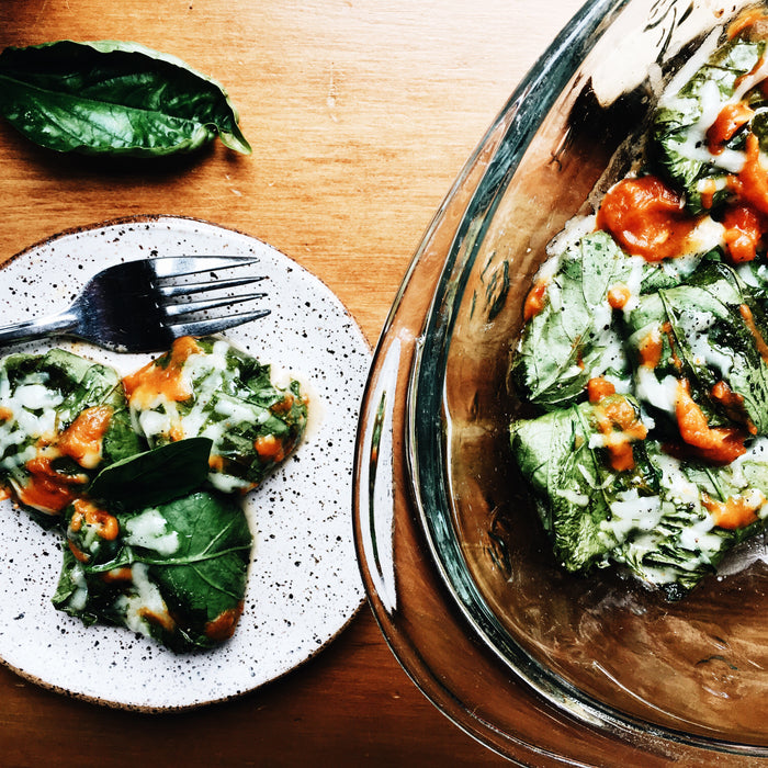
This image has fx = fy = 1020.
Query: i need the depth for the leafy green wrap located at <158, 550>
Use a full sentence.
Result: From the viewpoint of this photo, the leafy green wrap located at <158, 550> is 0.284m away.
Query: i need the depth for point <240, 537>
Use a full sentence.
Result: From the viewpoint of this photo, point <240, 537> is 0.290m away.
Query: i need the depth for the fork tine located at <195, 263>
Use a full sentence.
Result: From the viewpoint of this photo, the fork tine located at <195, 263> is 0.286m away.
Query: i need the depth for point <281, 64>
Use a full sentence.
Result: From the viewpoint of this photo, point <281, 64> is 0.296m away.
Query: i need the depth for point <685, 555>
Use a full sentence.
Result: From the viewpoint of this photo, point <685, 555> is 0.262m away.
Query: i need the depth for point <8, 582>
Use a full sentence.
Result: From the viewpoint of this photo, point <8, 582> is 0.296m away.
